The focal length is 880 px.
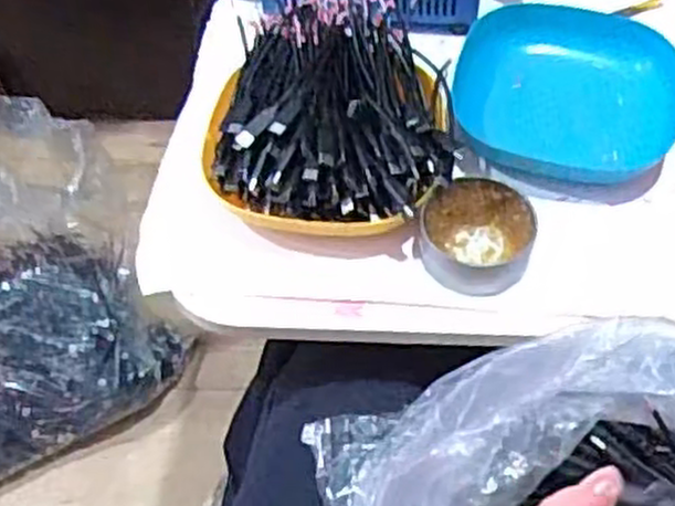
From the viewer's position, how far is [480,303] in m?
0.48

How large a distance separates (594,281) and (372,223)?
12.9 cm

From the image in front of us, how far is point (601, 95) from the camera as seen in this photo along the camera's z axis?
0.55 meters

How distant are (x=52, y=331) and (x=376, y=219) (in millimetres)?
606

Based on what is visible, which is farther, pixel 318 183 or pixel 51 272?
pixel 51 272

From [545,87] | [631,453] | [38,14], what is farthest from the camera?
[38,14]

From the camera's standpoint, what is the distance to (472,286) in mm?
480

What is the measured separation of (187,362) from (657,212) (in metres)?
0.64

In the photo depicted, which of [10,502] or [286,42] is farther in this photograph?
[10,502]

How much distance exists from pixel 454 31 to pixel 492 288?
0.645ft

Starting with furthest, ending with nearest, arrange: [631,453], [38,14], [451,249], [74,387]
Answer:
[38,14] → [74,387] → [451,249] → [631,453]

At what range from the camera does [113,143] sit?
1.06 m

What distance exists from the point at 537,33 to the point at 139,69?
0.64 metres

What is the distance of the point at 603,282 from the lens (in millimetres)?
486

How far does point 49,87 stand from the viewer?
1.18 meters

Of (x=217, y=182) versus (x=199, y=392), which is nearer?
(x=217, y=182)

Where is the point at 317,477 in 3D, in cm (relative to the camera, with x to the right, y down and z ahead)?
(-1.0, 12.0, 47.4)

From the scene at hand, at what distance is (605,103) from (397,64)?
137mm

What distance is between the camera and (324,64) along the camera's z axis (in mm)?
508

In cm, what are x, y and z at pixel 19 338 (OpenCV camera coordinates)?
(-34.7, 9.3, 97.8)

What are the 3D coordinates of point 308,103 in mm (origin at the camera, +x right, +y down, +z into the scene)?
(-16, -84, 487)

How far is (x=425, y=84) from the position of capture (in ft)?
1.75

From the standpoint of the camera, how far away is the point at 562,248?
49.9 cm
